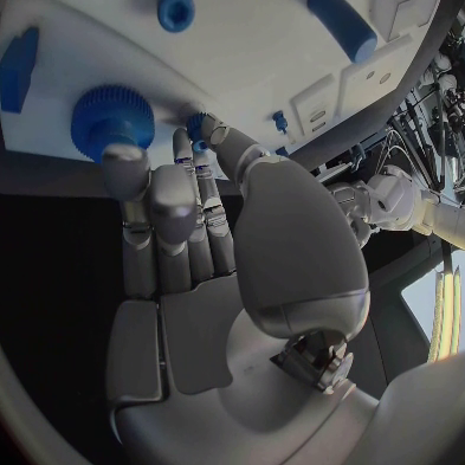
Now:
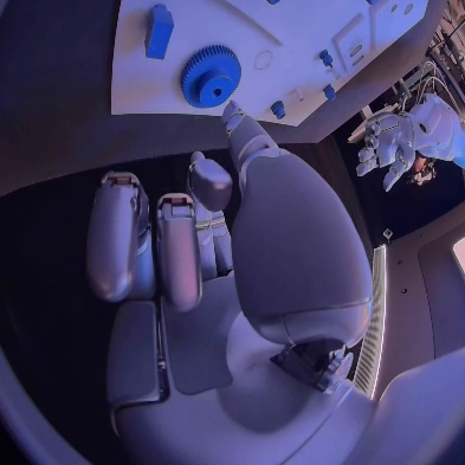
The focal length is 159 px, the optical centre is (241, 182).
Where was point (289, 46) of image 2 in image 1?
[223, 101]
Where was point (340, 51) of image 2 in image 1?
[298, 115]
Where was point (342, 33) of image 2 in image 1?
[304, 94]
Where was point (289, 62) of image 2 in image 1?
[228, 119]
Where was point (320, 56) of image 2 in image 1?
[272, 117]
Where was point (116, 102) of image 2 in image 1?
[8, 136]
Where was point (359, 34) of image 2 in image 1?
[324, 99]
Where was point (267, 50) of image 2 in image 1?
[194, 101]
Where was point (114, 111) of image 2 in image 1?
[8, 146]
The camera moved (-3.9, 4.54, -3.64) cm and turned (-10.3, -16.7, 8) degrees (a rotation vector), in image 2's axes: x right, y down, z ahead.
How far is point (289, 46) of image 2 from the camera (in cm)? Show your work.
Match in image 1: (223, 101)
Lens distortion: too large to triangulate
Estimated depth ≈ 13.7 cm
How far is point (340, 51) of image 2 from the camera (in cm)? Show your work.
Match in image 1: (298, 115)
Lens distortion: too large to triangulate
Estimated depth ≈ 17.2 cm
